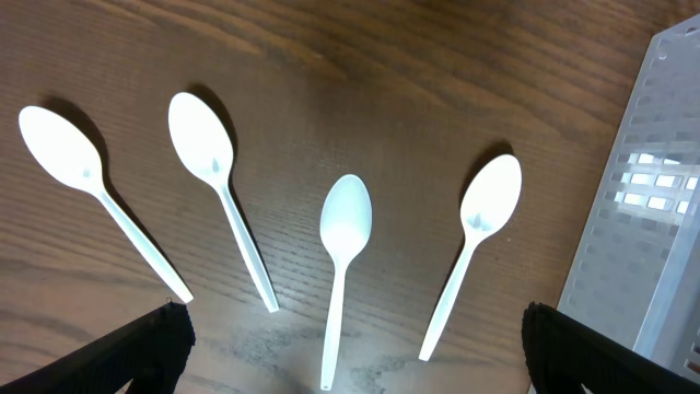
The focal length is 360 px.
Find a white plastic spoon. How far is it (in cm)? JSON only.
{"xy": [198, 131], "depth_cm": 24.1}
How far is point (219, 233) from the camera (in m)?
0.263
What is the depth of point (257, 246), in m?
0.265
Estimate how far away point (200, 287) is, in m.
0.268
